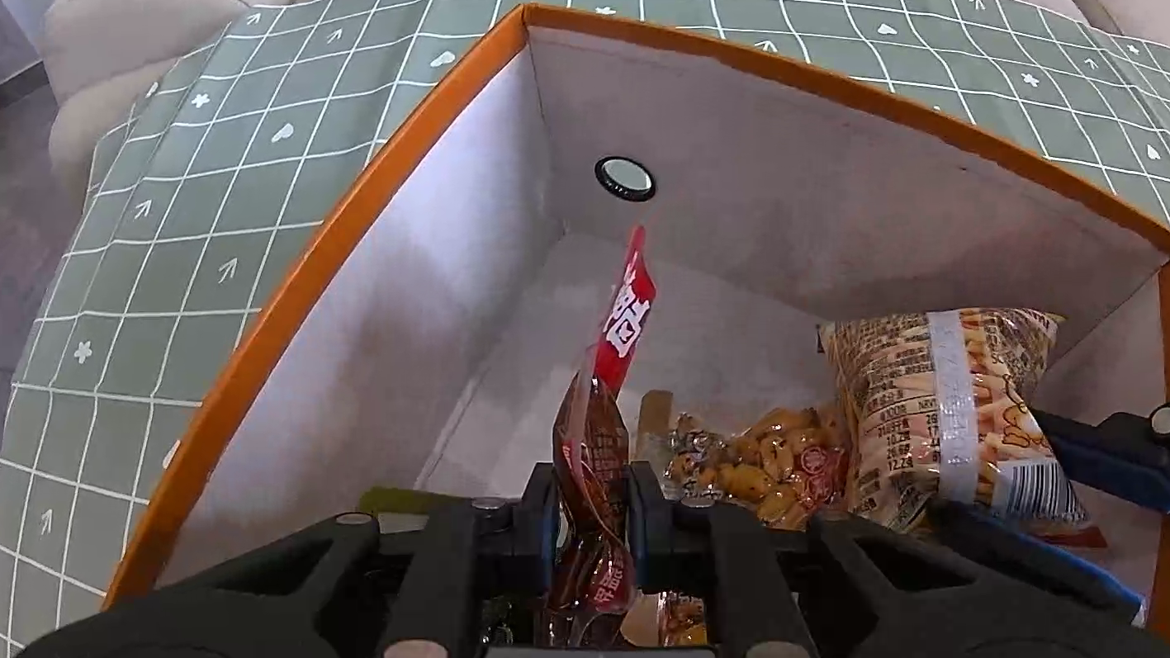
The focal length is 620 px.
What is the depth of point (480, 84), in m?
0.161
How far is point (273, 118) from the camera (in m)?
0.326
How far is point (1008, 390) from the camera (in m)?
0.125
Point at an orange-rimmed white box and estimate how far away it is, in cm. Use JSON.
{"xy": [333, 243], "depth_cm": 13.1}
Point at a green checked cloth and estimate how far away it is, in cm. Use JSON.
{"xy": [183, 243], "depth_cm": 28.5}
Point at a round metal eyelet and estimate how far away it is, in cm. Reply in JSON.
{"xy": [626, 178], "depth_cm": 21.8}
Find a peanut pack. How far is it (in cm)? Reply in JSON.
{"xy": [762, 466], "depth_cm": 18.6}
